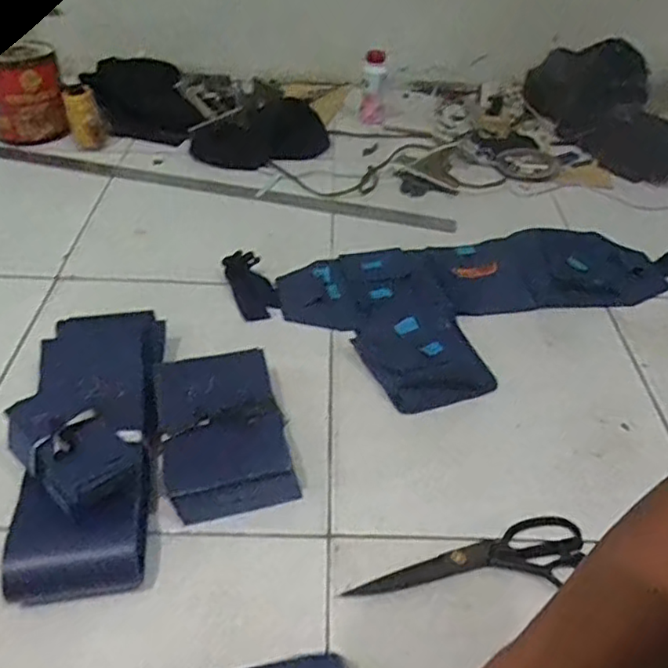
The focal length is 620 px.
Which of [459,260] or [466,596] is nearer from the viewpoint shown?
[466,596]

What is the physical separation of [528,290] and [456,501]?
0.39 metres

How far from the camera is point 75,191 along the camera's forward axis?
121.3cm

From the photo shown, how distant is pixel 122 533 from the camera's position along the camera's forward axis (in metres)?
0.56

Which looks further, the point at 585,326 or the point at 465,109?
the point at 465,109

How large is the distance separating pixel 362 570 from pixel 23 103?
1028 millimetres

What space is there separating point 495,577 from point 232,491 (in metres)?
0.27

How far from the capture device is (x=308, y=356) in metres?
0.80

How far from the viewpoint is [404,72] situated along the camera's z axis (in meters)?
1.48

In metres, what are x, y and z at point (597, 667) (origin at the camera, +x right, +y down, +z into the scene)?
(0.128, 0.162, 0.302)

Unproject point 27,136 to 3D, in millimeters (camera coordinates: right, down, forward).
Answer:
(-573, -368, 1161)

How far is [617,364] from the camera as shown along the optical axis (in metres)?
0.81

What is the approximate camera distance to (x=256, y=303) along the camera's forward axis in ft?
2.80

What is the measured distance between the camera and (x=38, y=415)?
60.7 cm

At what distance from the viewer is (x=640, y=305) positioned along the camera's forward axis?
2.924ft

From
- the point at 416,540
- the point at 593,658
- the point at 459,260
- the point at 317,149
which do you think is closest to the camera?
the point at 593,658

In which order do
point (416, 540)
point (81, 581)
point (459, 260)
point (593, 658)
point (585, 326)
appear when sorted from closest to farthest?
1. point (593, 658)
2. point (81, 581)
3. point (416, 540)
4. point (585, 326)
5. point (459, 260)

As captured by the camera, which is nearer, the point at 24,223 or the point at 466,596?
the point at 466,596

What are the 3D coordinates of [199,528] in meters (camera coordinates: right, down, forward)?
(-0.132, 0.190, 0.610)

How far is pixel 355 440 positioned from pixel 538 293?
0.40 meters

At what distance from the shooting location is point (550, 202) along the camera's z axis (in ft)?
3.71

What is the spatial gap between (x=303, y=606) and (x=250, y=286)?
17.48 inches

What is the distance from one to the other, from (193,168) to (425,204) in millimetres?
434
